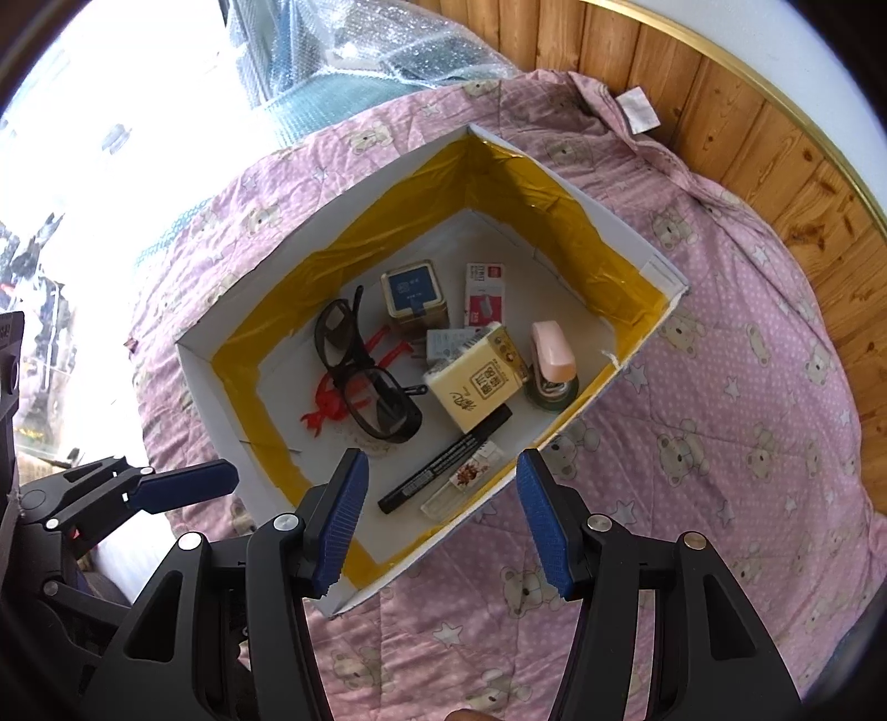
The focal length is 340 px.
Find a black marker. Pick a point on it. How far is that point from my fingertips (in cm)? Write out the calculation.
Where the fingertips would meet: at (442, 461), depth ~ 12.9 cm
Black marker: at (491, 424), depth ~ 27.5 cm
Ahead = object depth - fingertip depth = 27.5 - 12.9 = 14.6 cm
Right of the fingertips ~ 4.1 cm
Down from the fingertips ~ 1.1 cm
Distance = sqrt(ahead**2 + right**2 + down**2) = sqrt(14.6**2 + 4.1**2 + 1.1**2) = 15.2 cm
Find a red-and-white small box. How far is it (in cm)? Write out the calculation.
Position in the image: (485, 279)
Edge pixels: (465, 294), (503, 295)
Apparent span = sqrt((503 - 465)**2 + (295 - 294)**2) = 38 px
Physical span ~ 3.5 cm
Depth = focal length * physical span / apparent span = 340 * 3.5 / 38 = 31.3 cm
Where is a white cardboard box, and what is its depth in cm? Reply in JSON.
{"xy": [250, 364], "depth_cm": 28.9}
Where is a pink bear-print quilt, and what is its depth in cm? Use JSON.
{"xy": [728, 431], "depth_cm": 25.4}
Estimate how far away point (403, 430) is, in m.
0.273
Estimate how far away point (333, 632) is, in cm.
23.3
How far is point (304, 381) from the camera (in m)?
0.305
